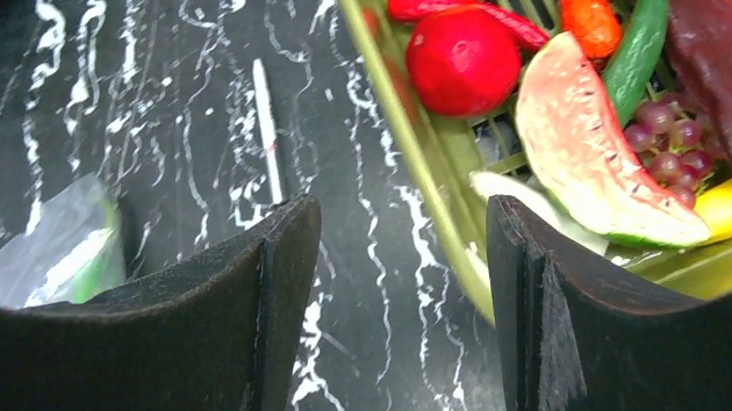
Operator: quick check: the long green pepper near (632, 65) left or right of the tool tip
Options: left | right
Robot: right
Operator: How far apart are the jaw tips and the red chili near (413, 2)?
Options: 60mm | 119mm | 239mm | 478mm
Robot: 239mm
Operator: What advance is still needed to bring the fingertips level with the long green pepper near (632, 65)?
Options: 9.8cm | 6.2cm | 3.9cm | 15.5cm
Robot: 15.5cm
